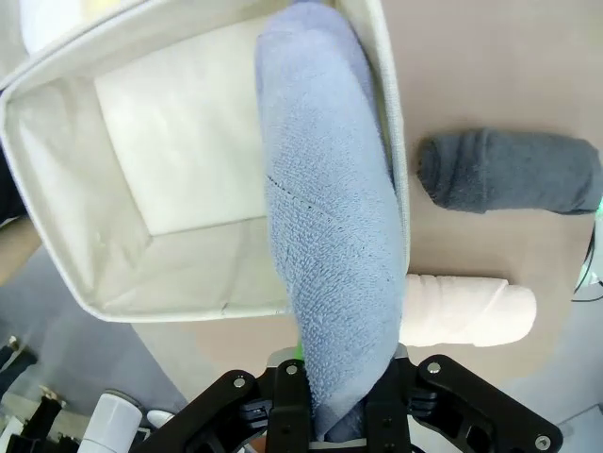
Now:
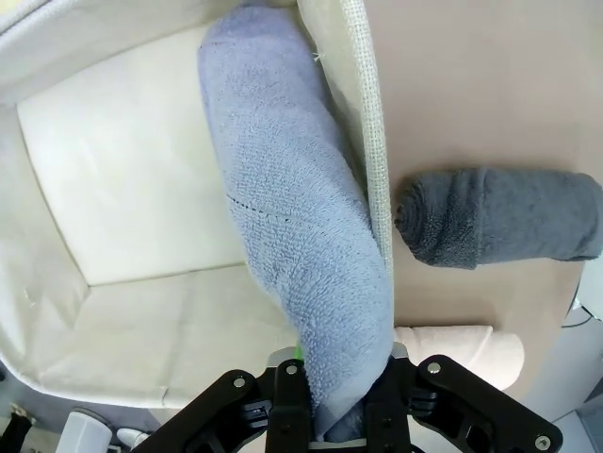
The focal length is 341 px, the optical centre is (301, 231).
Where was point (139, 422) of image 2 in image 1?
[170, 403]
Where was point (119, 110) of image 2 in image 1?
[187, 82]
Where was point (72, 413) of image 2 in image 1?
[103, 395]
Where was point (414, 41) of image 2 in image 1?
[427, 27]
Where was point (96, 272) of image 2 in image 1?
[158, 223]
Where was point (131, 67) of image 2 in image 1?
[198, 47]
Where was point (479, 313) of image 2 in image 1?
[495, 268]
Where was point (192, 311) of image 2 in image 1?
[246, 249]
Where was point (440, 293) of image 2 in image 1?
[459, 244]
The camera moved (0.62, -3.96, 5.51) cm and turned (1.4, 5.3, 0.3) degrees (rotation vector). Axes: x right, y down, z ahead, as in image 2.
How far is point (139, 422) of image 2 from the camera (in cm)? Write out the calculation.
Same point in image 1: (170, 403)
Lens distortion: too large to triangulate
Depth by eye ≈ 207.1 cm
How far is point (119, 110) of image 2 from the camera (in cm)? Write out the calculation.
Same point in image 1: (187, 82)
Lens distortion: too large to triangulate
Depth by eye ≈ 22.5 cm
